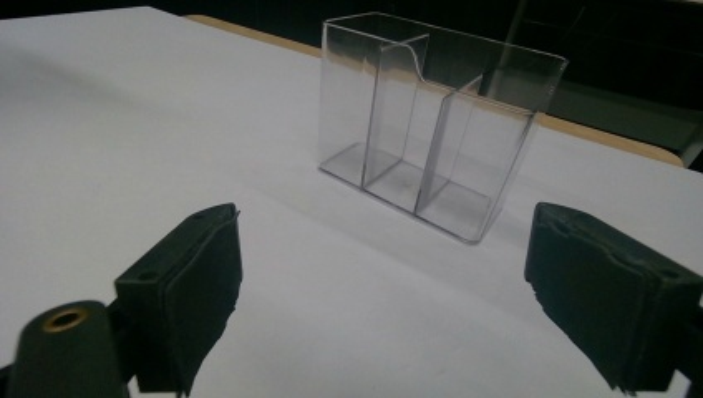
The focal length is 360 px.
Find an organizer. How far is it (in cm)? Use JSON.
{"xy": [435, 93], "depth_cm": 18.6}
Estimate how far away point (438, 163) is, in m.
0.205
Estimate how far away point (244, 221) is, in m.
0.219
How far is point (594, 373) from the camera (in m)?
0.159
